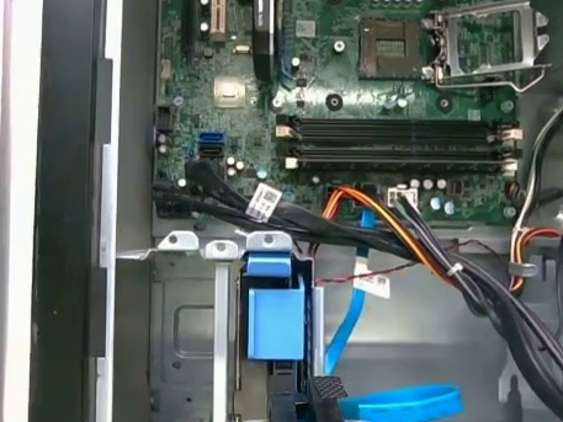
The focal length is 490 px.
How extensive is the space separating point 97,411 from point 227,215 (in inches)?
4.99

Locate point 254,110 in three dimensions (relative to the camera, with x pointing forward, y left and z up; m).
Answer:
(0.333, 0.019, 0.069)

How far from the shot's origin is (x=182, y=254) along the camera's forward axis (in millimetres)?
196

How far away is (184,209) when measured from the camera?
31.8 centimetres

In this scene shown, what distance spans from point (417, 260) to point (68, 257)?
0.622ft

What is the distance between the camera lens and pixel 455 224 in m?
0.334

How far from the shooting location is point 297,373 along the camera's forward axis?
189 millimetres

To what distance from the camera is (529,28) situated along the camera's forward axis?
1.031ft

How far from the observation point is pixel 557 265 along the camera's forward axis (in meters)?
0.277

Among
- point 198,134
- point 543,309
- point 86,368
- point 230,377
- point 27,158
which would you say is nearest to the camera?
point 86,368

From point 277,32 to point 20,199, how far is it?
0.220 metres

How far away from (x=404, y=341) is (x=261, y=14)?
0.235m

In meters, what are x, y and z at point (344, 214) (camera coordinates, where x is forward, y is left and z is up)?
(0.305, -0.039, -0.002)

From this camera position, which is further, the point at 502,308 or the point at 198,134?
the point at 198,134

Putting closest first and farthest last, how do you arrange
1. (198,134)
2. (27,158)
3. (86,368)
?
(86,368) < (198,134) < (27,158)

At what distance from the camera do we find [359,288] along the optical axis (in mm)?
278

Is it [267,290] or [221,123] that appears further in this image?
[221,123]

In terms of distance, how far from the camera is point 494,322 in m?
0.263

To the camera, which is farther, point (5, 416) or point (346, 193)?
point (5, 416)

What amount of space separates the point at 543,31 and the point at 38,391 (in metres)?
0.341

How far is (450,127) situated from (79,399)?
273 mm

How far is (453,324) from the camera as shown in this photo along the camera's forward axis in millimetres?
345

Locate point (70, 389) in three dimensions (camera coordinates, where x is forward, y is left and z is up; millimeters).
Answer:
(166, 73, -62)
